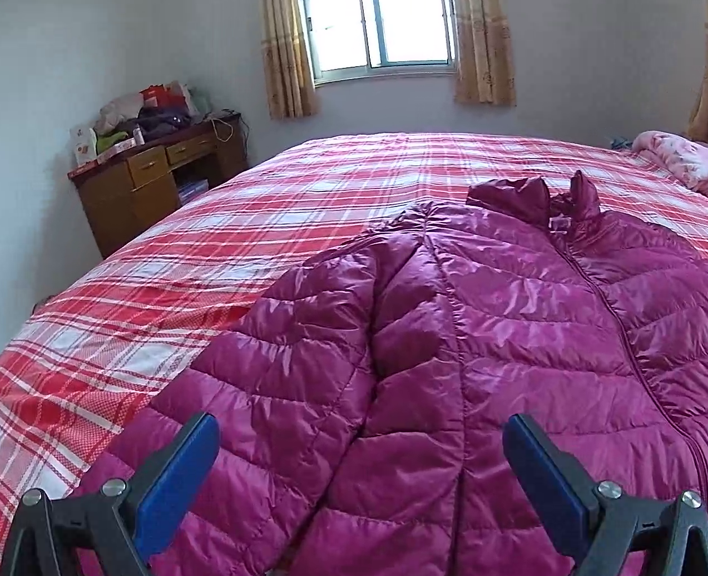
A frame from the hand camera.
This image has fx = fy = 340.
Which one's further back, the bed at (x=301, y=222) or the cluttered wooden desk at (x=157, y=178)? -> the cluttered wooden desk
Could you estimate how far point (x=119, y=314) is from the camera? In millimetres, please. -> approximately 348 mm
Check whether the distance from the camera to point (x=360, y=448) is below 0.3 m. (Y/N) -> Y
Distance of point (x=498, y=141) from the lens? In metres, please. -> approximately 1.081 m
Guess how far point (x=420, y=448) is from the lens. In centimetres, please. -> approximately 15.6 cm
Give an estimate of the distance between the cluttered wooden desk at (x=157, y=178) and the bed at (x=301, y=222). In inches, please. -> approximately 62.7 in
